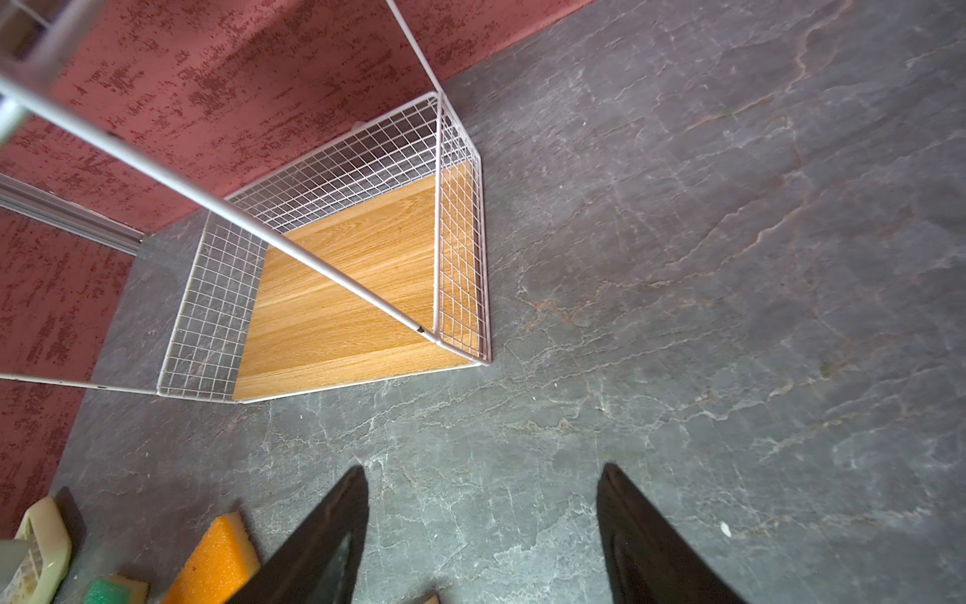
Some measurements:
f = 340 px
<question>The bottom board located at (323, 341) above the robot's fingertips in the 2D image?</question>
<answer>Yes.</answer>
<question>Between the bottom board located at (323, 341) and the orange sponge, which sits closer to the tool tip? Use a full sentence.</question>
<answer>Comparing distances from the fingertips to the bottom board and to the orange sponge, the shorter one belongs to the bottom board.</answer>
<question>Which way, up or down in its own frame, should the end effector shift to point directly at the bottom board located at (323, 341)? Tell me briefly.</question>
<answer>It's down.</answer>
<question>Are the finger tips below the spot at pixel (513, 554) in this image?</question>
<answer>No.</answer>
